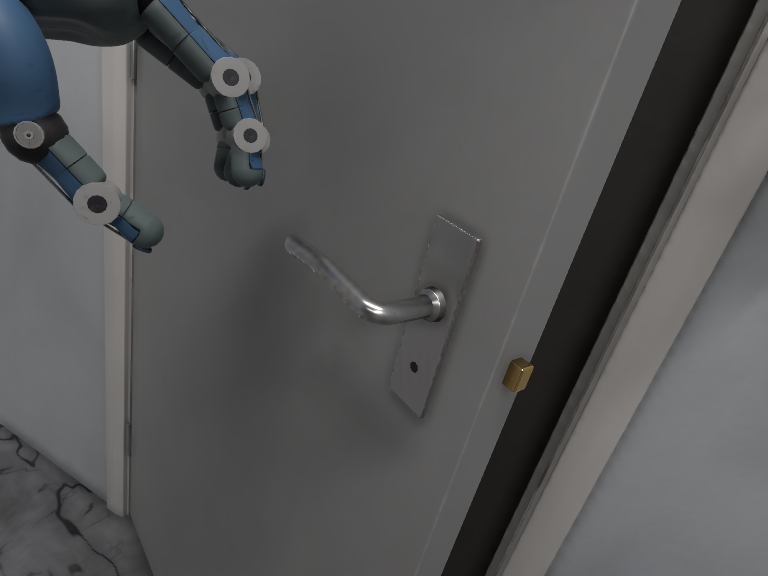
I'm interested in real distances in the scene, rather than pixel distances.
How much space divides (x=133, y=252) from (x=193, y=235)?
318 mm

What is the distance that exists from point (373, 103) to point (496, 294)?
0.588ft

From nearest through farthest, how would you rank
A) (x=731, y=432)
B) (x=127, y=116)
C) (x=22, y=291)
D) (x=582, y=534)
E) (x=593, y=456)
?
(x=731, y=432) < (x=593, y=456) < (x=582, y=534) < (x=127, y=116) < (x=22, y=291)

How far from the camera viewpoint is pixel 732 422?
614mm

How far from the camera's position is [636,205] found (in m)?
0.686

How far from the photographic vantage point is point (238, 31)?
579 millimetres

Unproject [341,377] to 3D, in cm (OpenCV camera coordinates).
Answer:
(-3.9, 8.1, 50.6)

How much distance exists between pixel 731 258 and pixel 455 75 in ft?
1.267

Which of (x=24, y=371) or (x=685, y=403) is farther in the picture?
(x=24, y=371)

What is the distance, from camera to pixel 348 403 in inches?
19.76

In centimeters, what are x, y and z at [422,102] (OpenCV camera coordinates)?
(2.6, -12.7, 38.0)

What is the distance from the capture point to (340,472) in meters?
0.528

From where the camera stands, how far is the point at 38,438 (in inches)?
55.08

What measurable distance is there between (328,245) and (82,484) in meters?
1.231

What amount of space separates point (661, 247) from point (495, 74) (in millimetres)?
361

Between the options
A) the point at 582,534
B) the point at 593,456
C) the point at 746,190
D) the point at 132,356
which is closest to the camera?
the point at 746,190

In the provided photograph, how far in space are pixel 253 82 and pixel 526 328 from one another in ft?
0.905

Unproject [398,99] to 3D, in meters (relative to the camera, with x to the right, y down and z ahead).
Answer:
(0.010, -0.135, 0.399)

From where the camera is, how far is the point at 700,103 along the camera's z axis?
62.2cm

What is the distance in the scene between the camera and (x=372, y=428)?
18.77 inches

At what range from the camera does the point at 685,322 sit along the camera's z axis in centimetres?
60.3

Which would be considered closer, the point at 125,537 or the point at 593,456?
the point at 593,456

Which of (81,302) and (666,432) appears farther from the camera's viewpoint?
(81,302)
